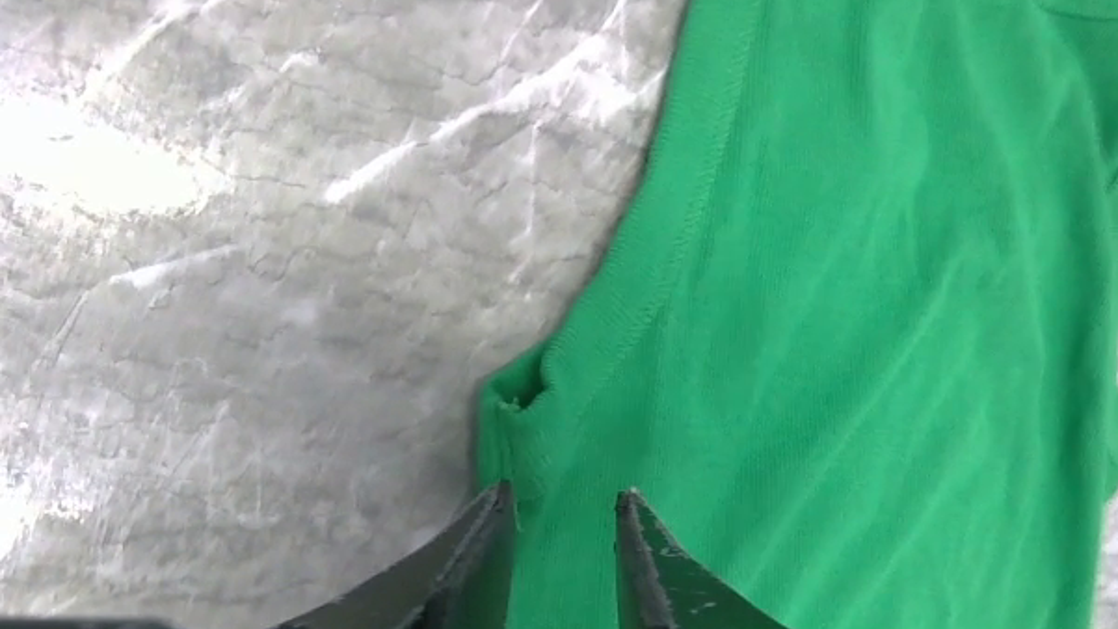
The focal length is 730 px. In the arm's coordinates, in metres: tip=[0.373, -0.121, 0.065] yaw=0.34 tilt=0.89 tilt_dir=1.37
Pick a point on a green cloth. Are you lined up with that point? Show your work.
Green cloth: at (841, 339)
Spot straight below the gripper: (467, 460)
Error right in the image ≈ 0.132 m
Error up in the image ≈ 0.031 m
Image right, in the arm's axes = (cos(yaw), sin(yaw)) = (cos(0.34), sin(0.34)) = (0.943, 0.333)
Image up, in the arm's axes = (-sin(yaw), cos(yaw)) = (-0.333, 0.943)
Move = error right * image right + error up * image up = 0.132 * (0.943, 0.333) + 0.031 * (-0.333, 0.943) = (0.114, 0.073) m
New position = tip + move = (0.373, -0.121) + (0.114, 0.073) = (0.487, -0.048) m
Length of the move = sqrt(0.114^2 + 0.073^2) = 0.135 m
Lined up (within 0.02 m)? 0.135 >= 0.02, so no
